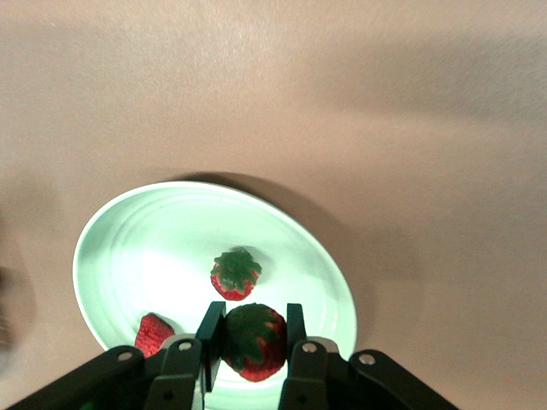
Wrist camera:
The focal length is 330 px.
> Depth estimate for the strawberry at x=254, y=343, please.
About 5.3 in
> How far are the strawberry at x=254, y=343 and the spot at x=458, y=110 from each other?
About 5.9 in
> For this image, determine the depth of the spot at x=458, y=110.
About 6.6 in
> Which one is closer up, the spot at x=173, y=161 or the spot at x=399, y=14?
The spot at x=399, y=14
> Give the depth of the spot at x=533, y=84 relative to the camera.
About 6.2 in
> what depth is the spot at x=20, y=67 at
About 8.0 in
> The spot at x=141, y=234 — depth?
About 9.0 in
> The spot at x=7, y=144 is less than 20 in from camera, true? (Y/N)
Y
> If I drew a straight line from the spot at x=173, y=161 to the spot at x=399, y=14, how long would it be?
About 5.8 in
